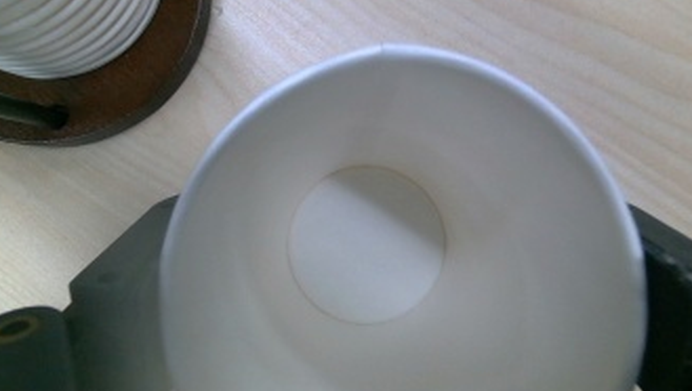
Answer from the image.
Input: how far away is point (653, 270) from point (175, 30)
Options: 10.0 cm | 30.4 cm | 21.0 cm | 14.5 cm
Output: 14.5 cm
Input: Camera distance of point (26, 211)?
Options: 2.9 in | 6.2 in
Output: 6.2 in
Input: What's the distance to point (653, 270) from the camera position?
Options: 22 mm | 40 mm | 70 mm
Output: 70 mm
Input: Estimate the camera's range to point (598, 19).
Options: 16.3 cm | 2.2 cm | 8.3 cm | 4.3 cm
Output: 16.3 cm
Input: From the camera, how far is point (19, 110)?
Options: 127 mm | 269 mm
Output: 127 mm
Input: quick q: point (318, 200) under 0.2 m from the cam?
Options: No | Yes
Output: Yes
